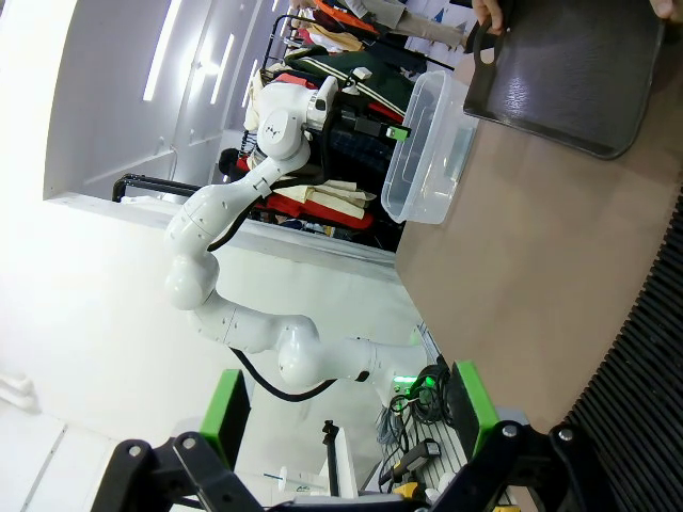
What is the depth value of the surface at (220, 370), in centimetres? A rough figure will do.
About 218 centimetres
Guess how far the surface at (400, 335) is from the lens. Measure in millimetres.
About 2176 millimetres
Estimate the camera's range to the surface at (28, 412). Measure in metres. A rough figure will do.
About 2.16 metres
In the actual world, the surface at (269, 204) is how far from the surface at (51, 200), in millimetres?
About 1351 millimetres
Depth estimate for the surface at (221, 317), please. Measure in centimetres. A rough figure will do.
About 87 centimetres
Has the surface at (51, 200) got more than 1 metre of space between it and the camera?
Yes
